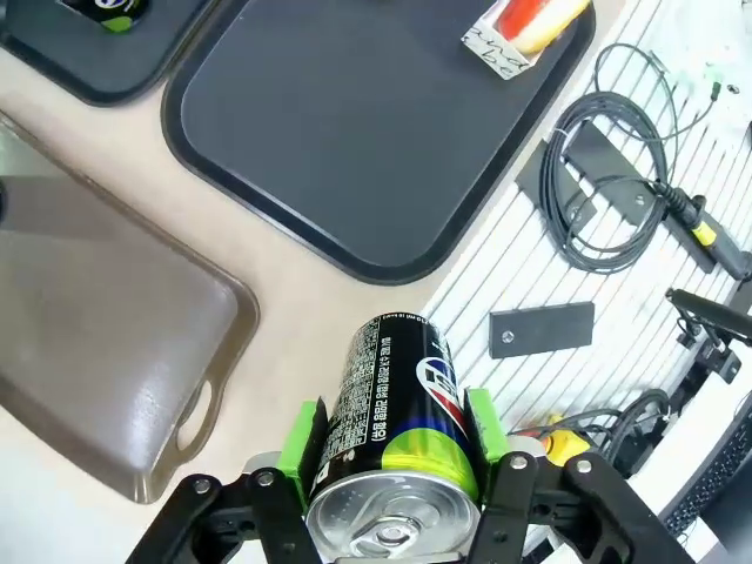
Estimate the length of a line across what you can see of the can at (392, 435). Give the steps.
Physical size ≈ 4.0 cm
Edge pixels: (326, 437), (465, 433)
Size in the image = √((465 - 326)² + (437 - 433)²) = 139 px
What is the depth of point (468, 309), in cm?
53.0
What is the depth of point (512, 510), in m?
0.08
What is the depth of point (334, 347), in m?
0.36
